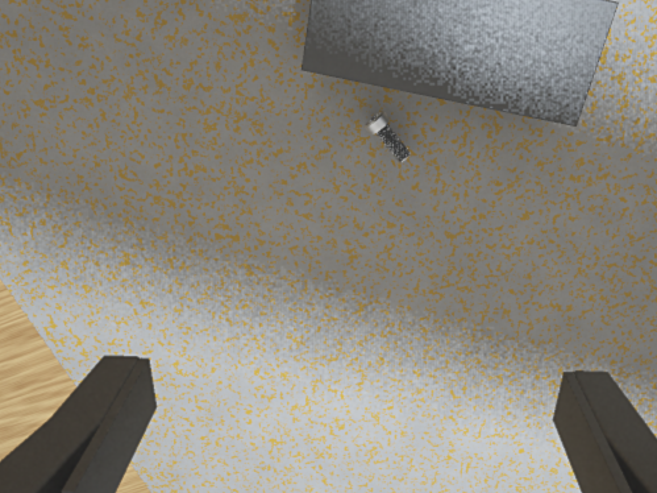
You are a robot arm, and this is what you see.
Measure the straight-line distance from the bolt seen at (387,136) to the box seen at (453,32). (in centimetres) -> 7.5 cm
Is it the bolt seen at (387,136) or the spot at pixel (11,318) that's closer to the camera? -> the bolt seen at (387,136)
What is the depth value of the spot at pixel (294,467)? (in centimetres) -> 48.4 cm
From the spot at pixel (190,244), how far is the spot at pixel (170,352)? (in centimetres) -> 9.2 cm
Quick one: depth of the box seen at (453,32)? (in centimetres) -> 30.7 cm
